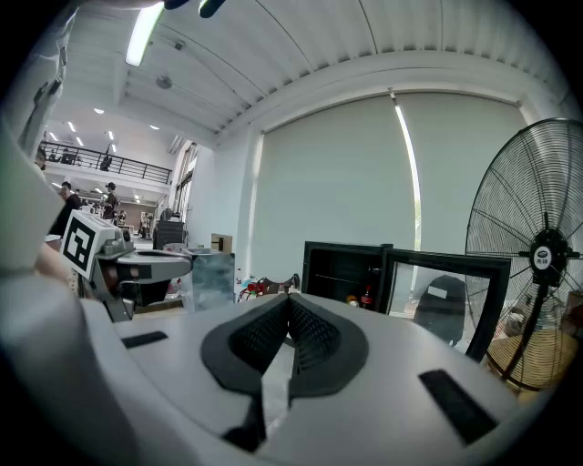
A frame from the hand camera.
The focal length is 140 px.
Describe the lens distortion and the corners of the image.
The view is bent by a wide fisheye lens, and the corners are dark.

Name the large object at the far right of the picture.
A black fan with a wire cage

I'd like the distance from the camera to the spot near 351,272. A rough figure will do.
78 centimeters.

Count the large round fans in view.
One

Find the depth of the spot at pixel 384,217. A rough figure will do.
98 centimeters.

